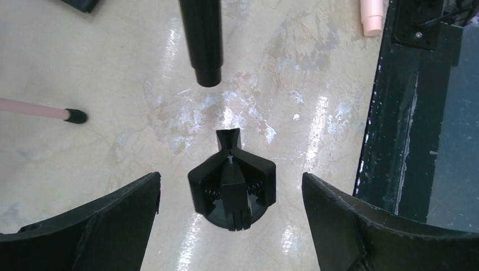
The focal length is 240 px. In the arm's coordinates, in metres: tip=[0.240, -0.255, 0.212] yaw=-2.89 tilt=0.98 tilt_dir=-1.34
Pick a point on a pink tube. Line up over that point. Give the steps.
Pink tube: pixel (11, 105)
Going straight down, the gripper lands at: (230, 177)
Error right in the image ≈ -0.237 m
Error up in the image ≈ 0.072 m
Image right, in the arm's axes = (cos(yaw), sin(yaw)) = (cos(-2.89), sin(-2.89)) = (-0.969, -0.249)
Image up, in the arm's axes = (-sin(yaw), cos(yaw)) = (0.249, -0.969)
Move = error right × image right + error up × image up = -0.237 × (-0.969, -0.249) + 0.072 × (0.249, -0.969) = (0.248, -0.011) m
New position = tip + move = (0.240, -0.255) + (0.248, -0.011) = (0.488, -0.266) m
Distance to move = √(0.248² + (-0.011)²) = 0.248 m
Lined up to begin with (within 0.02 m)? 0.248 ≥ 0.02, so no
